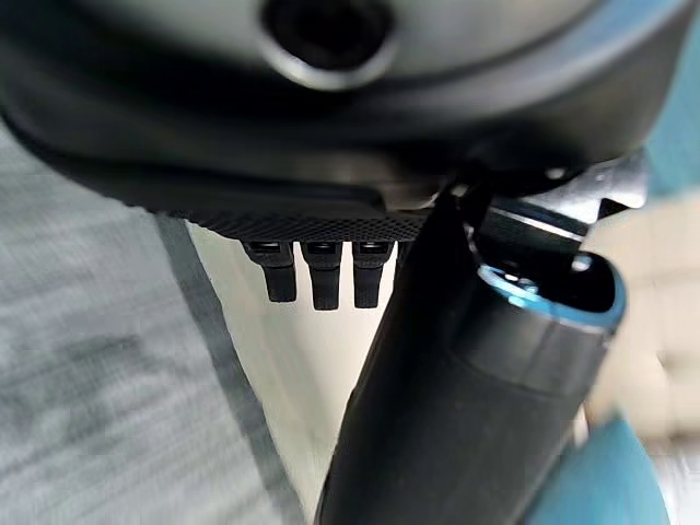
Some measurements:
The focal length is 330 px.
### Between the surface at <401, 345> and the surface at <226, 24>, what's the distance? Answer in a sentence.
Taking depth into account, the surface at <401, 345> and the surface at <226, 24> are 0.057m apart.

### the surface at <162, 112> further than 0.03m from cam
yes

### Work out how far the surface at <101, 109> is from the camera's viewpoint. Answer in a sentence.
The distance between the lens and the surface at <101, 109> is 0.049m.

### For this photo, is the surface at <401, 345> or the surface at <584, 37> closer to the camera? Answer in a sentence.
Of the surface at <401, 345> and the surface at <584, 37>, the shallower in depth is the surface at <584, 37>.

### Depth to the surface at <226, 24>, please. Answer in a sentence.
The image puts the surface at <226, 24> at a depth of 0.041m.

### If I'm looking through this camera, how far away is the surface at <89, 183>? Answer in a sentence.
The camera is separated from the surface at <89, 183> by 0.064m.

### From the viewpoint of this shot, is the surface at <251, 216> under 0.19m away?
yes

